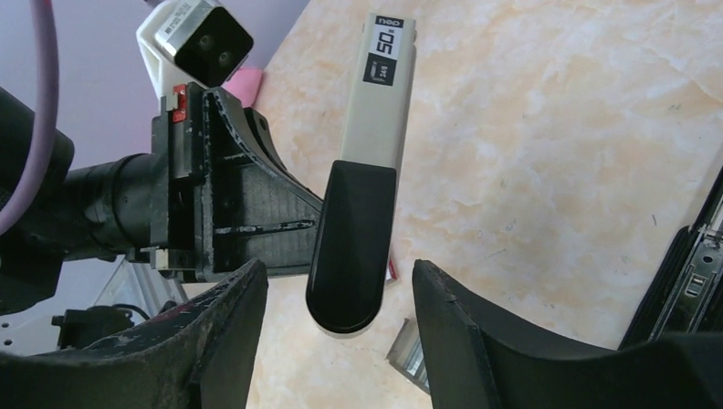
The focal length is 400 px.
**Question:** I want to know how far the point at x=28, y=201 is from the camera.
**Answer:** The point at x=28, y=201 sits about 18.1 centimeters away.

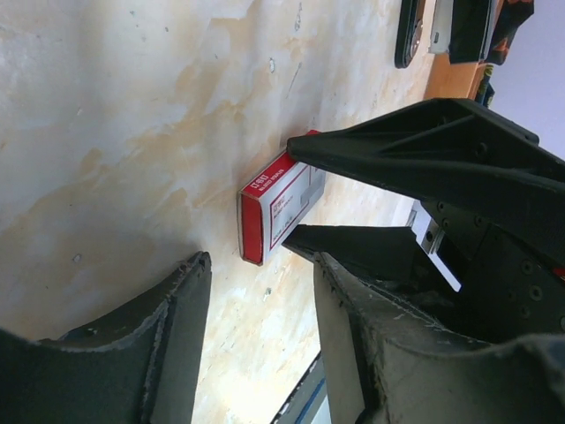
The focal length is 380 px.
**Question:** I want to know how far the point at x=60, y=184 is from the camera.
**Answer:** The point at x=60, y=184 sits about 8.6 centimeters away.

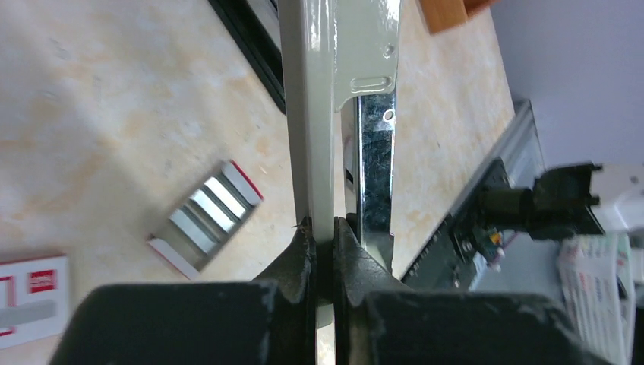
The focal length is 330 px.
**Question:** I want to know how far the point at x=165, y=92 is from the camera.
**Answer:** The point at x=165, y=92 sits about 20.9 centimeters away.

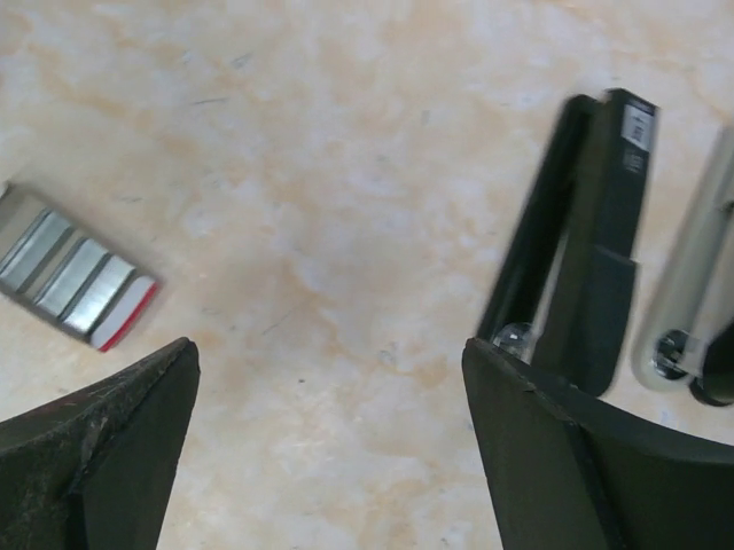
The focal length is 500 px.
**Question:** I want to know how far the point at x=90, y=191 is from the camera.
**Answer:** The point at x=90, y=191 sits about 21.2 centimeters away.

